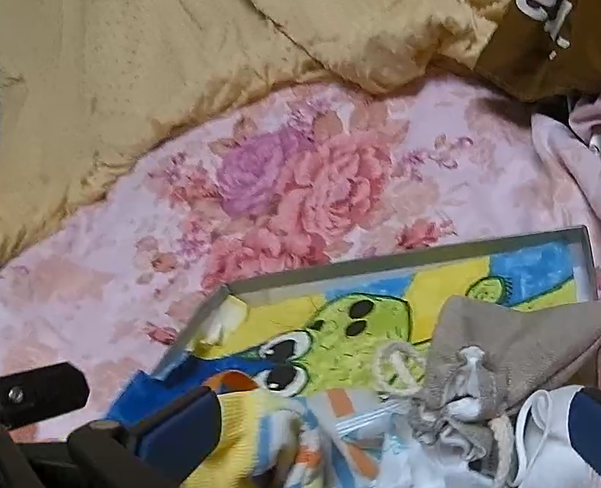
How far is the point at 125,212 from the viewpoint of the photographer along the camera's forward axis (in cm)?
72.9

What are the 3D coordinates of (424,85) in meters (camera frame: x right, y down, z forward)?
(0.152, -0.203, 0.660)

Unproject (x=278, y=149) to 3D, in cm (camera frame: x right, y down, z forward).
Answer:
(-2.9, -12.0, 69.2)

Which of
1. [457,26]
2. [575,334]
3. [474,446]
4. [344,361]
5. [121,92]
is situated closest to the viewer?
[474,446]

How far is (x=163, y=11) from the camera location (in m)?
0.855

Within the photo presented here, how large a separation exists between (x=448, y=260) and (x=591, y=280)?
0.422ft

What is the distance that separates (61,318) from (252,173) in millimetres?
295

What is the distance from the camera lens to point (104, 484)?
7.5 cm

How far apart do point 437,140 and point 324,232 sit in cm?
16.7

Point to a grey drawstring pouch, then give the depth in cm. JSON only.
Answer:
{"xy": [507, 353], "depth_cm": 23.3}

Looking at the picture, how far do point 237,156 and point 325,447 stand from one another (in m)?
0.504

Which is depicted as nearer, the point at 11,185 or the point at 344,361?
the point at 344,361

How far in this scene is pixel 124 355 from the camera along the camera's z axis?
497mm

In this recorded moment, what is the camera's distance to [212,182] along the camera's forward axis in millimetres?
705

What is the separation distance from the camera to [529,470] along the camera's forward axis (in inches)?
7.65

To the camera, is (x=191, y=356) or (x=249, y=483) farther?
(x=191, y=356)

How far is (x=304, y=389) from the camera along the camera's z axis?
0.408 m

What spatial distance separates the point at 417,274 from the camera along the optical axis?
0.455 m
